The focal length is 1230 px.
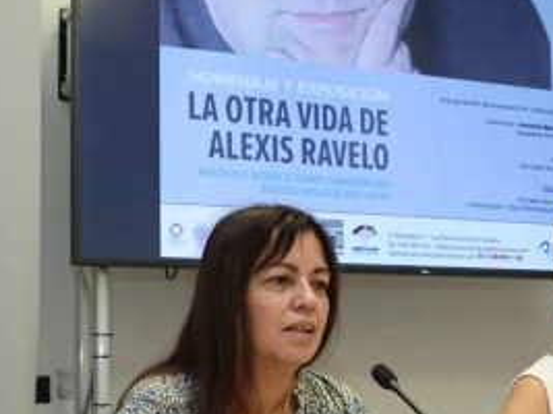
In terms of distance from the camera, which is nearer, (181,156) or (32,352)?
(32,352)

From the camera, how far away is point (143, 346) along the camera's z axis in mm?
3532

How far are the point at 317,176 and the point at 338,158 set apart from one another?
9 centimetres

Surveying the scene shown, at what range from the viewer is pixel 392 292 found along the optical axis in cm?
388

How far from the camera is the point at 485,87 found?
3852 millimetres

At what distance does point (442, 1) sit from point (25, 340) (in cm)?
184

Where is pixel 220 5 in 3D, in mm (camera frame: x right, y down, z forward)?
(-155, -566, 3514)

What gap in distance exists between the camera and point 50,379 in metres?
3.41

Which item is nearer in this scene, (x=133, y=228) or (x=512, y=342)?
(x=133, y=228)

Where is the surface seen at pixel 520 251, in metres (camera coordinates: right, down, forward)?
(0.77, 0.14, 3.82)

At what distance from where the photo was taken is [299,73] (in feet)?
11.8

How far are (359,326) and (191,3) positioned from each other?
111 centimetres

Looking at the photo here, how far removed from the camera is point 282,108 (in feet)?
11.7

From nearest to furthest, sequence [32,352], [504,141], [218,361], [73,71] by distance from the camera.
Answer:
[218,361] < [32,352] < [73,71] < [504,141]

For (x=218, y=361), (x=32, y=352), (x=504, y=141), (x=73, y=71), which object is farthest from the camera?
(x=504, y=141)

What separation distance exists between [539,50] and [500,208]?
0.56m

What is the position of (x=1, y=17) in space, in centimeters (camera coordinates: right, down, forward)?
(-59, -40, 272)

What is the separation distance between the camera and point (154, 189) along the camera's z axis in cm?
332

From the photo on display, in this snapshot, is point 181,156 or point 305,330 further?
point 181,156

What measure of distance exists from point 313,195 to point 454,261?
50 centimetres

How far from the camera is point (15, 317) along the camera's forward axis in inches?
103

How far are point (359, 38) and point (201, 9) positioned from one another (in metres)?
0.50

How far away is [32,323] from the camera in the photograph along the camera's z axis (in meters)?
2.67
